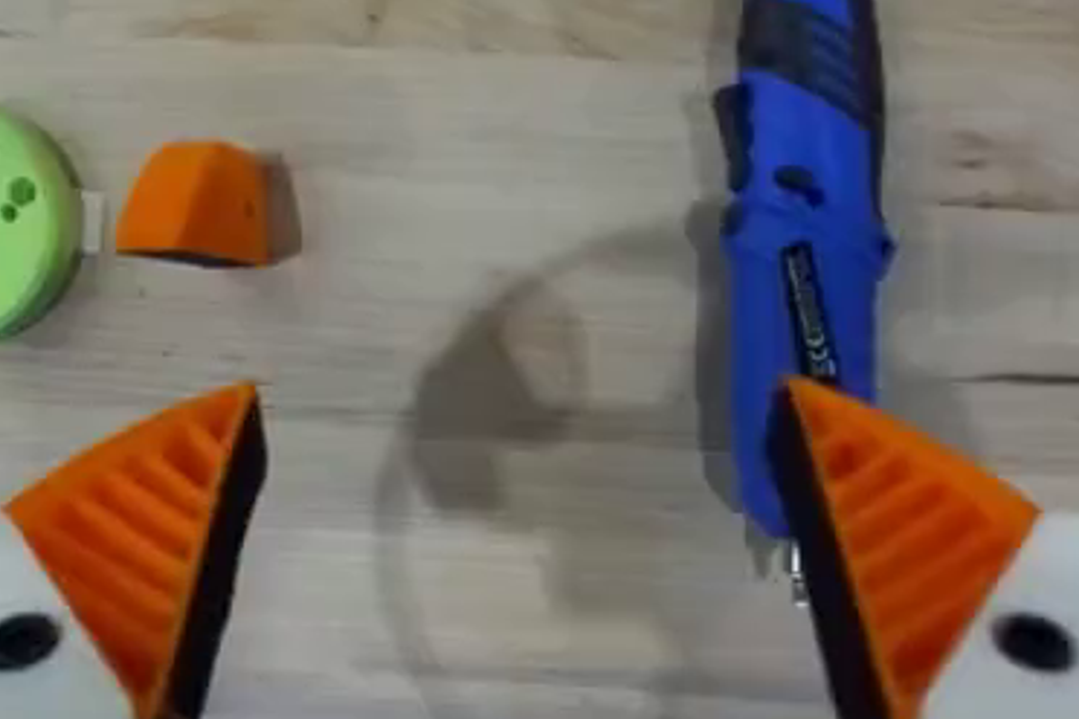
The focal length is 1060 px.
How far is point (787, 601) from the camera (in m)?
0.38
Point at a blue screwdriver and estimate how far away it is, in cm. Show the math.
Pixel: (799, 111)
Edge pixels: (724, 229), (883, 221)
Span in the image = √((883 - 724)² + (229 - 221)²) = 159 px
Real span ≈ 5.0 cm
Distance from the camera = focal length × real span / span in the image = 1060 × 5.0 / 159 = 33.3 cm
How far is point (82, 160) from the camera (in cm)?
39.2
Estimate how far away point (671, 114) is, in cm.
37.8
